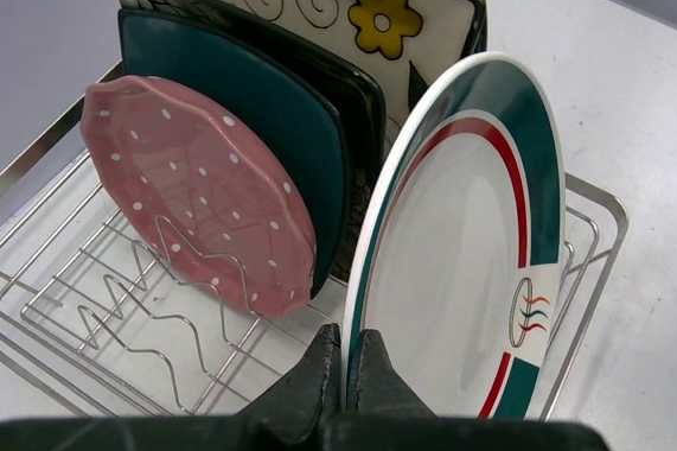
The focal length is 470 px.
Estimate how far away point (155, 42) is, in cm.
28.7
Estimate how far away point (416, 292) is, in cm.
19.2
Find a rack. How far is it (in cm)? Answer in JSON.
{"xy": [120, 336], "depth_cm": 39.9}
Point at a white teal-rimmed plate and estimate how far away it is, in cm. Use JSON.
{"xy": [457, 270], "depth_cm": 21.8}
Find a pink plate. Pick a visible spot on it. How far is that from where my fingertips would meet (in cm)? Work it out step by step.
Where the fingertips would meet: pixel (353, 339), depth ≈ 14.9 cm
Pink plate: pixel (196, 182), depth ≈ 30.7 cm
Forward = object depth - fingertip depth = 30.7 - 14.9 = 15.8 cm
Right of the fingertips ≈ -11.0 cm
Down from the fingertips ≈ -8.6 cm
Straight-line distance = √(forward² + right² + down²) = √(15.8² + (-11.0)² + (-8.6)²) = 21.1 cm
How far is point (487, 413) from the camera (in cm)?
25.4
